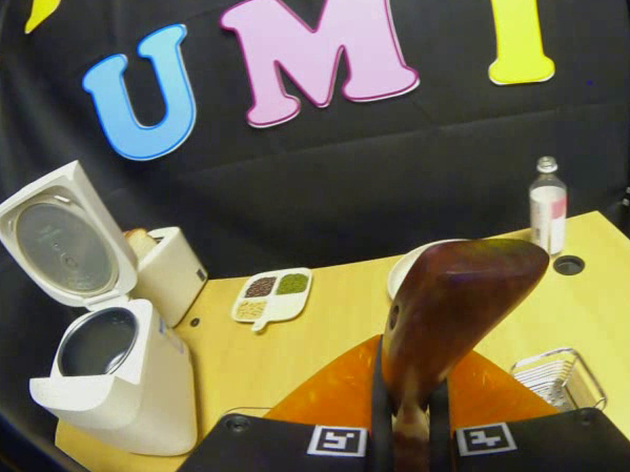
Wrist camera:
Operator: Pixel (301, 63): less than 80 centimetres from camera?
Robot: yes
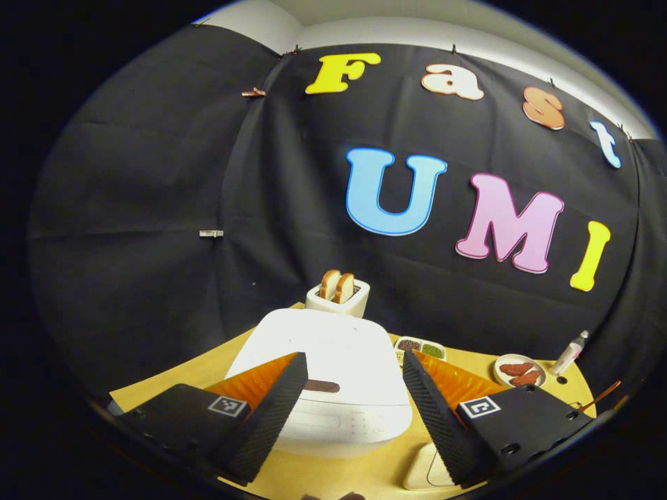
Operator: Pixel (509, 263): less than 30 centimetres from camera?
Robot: no
